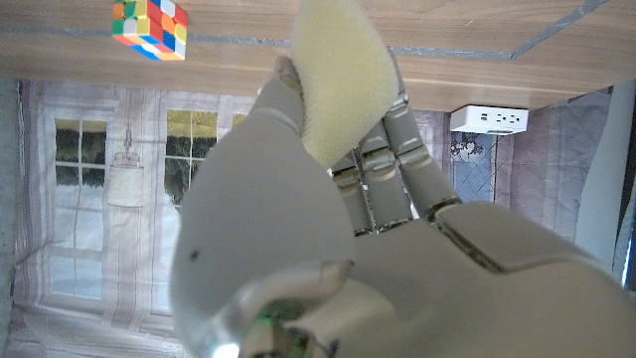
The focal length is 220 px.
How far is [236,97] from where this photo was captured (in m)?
0.620

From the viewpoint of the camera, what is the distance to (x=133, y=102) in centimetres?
64.4

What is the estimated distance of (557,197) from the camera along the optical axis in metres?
0.556

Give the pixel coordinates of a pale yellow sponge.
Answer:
[342,74]

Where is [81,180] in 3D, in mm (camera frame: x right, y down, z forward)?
(-695, -12, 665)

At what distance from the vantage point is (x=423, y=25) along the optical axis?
0.919ft

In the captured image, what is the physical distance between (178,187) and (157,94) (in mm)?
252

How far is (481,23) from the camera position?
267mm

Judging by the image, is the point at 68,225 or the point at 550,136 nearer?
the point at 550,136

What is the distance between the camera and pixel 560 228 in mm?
556

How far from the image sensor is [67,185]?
671 mm

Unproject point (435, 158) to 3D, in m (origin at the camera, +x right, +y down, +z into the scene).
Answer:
(0.335, -0.066, 0.604)

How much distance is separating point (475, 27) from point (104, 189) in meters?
0.927

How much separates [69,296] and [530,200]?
1350 millimetres

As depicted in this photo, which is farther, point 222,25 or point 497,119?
point 497,119

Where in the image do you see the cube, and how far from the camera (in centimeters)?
(149, 28), 25.7 centimeters

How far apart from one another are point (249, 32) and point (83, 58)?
0.424 meters

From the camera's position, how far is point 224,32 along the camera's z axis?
336 millimetres

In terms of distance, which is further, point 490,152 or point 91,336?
point 91,336
